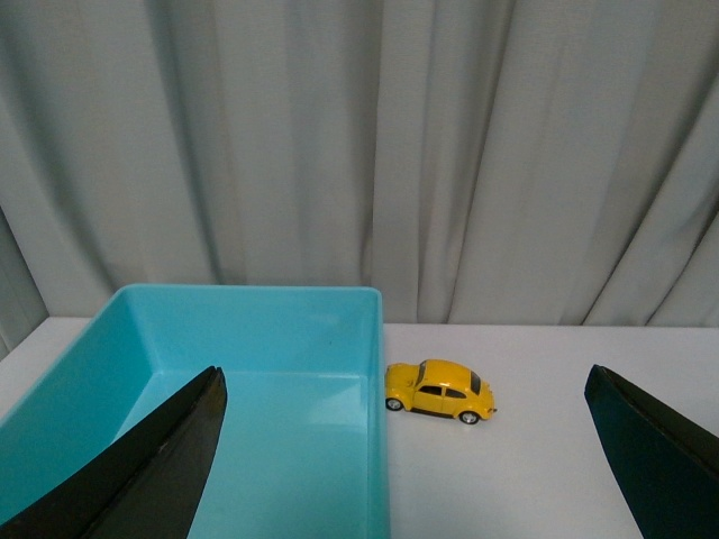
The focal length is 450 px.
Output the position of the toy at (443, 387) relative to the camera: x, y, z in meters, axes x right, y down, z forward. (0.075, 0.099, 0.397)
